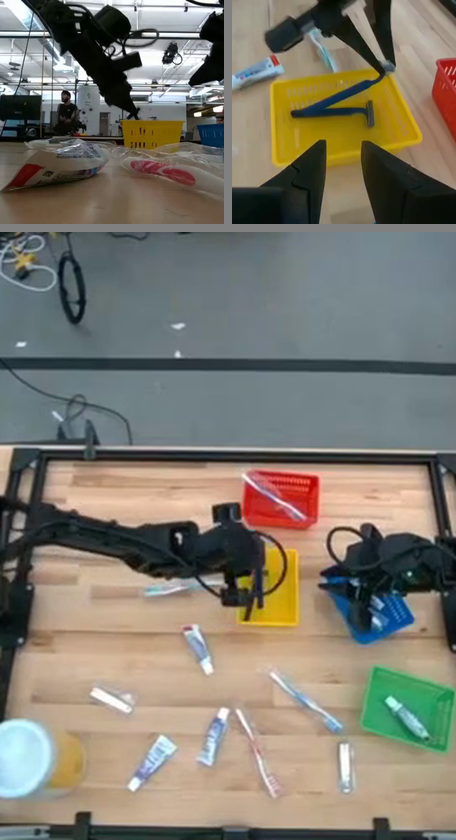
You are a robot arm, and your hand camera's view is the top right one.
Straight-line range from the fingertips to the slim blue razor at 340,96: 15.0cm.
